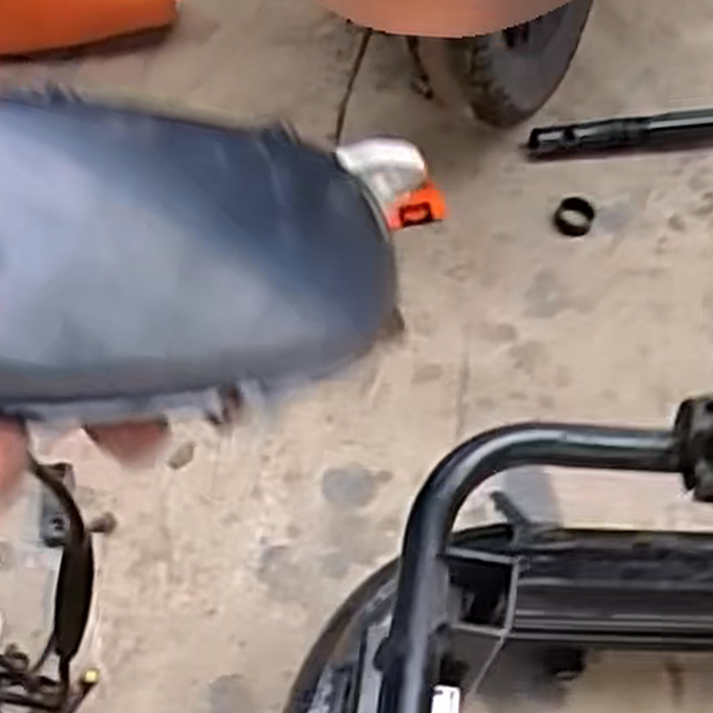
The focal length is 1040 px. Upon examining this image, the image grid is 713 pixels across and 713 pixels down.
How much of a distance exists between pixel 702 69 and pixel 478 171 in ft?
0.859

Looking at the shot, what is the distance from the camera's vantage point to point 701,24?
95.0 centimetres

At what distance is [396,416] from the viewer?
0.689 metres

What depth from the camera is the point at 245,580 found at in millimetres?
615

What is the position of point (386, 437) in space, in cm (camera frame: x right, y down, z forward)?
(2.0, 5.3, 67.9)

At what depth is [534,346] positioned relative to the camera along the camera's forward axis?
73.8 centimetres

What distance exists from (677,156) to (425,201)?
224 millimetres

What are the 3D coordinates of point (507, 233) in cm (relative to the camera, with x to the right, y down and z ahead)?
(11.5, -9.4, 79.7)

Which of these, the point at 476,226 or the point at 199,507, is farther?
the point at 476,226

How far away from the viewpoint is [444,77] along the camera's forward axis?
706mm

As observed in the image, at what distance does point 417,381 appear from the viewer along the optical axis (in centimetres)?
70.6

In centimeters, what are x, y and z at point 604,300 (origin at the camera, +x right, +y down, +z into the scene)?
(18.1, -4.1, 76.7)

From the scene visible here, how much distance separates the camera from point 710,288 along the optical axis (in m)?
0.785

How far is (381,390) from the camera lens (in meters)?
0.694

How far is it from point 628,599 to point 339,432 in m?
0.232

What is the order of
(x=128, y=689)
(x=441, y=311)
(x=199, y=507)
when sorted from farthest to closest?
(x=441, y=311) → (x=199, y=507) → (x=128, y=689)

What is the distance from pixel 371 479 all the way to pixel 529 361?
0.497ft

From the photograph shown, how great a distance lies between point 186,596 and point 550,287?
1.154ft

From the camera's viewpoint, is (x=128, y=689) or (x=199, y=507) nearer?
(x=128, y=689)

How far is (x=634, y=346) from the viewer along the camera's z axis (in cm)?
75.0

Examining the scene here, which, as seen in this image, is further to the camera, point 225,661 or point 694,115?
point 694,115

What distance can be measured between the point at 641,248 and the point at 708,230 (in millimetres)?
66

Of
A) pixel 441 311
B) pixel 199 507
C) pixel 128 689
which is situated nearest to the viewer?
pixel 128 689
